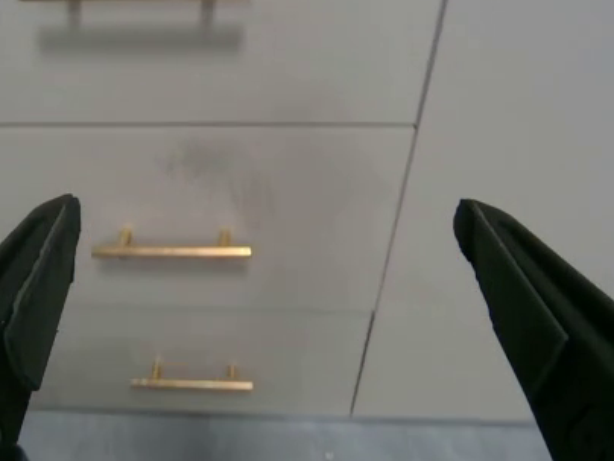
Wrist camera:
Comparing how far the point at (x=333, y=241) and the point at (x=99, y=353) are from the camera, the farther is the point at (x=99, y=353).
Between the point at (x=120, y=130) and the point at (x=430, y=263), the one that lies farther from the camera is the point at (x=430, y=263).
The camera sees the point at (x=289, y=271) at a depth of 0.55 meters.
